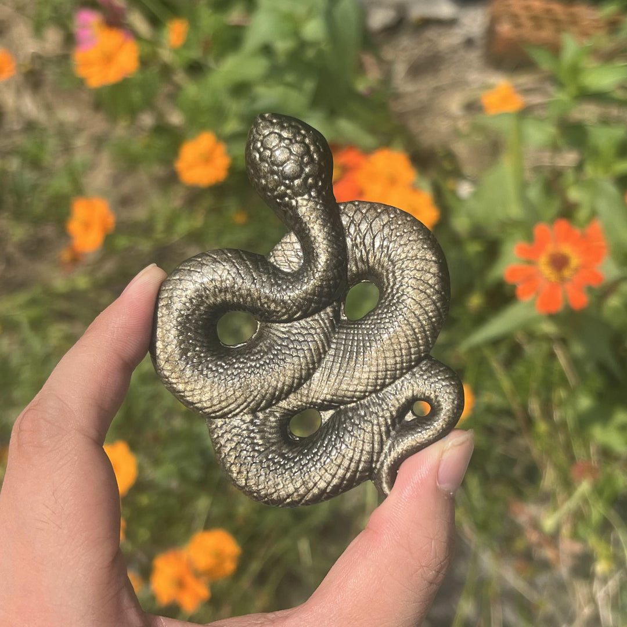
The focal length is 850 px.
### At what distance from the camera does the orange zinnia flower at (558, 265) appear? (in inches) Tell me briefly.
The camera is 17.6 inches from the orange zinnia flower at (558, 265).

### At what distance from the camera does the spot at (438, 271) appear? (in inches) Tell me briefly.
The camera is 15.1 inches from the spot at (438, 271).

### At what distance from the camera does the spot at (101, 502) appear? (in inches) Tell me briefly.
The camera is 15.0 inches from the spot at (101, 502).

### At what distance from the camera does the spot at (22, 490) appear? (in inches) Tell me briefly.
The camera is 15.1 inches from the spot at (22, 490).

